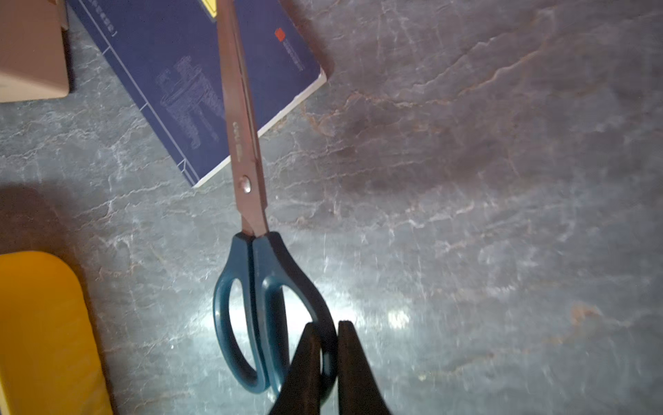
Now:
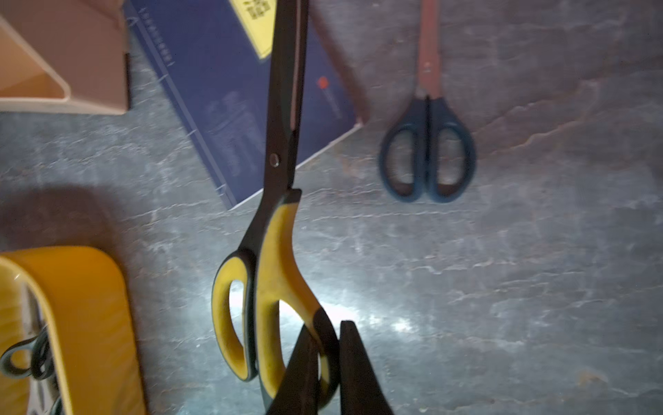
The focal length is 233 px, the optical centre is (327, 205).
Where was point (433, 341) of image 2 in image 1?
[424, 300]
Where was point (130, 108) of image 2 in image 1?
[73, 90]
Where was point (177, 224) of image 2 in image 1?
[137, 212]
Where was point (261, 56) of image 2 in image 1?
[213, 15]
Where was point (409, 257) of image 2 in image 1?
[390, 213]
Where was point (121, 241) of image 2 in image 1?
[75, 240]
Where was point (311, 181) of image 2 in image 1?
[280, 146]
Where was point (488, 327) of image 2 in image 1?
[478, 276]
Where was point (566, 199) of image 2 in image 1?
[538, 131]
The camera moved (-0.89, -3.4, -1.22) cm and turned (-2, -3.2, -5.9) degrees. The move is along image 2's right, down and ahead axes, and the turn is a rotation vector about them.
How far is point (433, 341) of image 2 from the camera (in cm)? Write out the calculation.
Match in image 1: (424, 300)
Lens distortion: small, but non-square pixels can throw off triangulation
Depth: about 19.1 cm
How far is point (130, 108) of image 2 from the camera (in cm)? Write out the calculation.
Match in image 1: (73, 90)
Lens distortion: small, but non-square pixels can throw off triangulation
Depth: about 21.4 cm
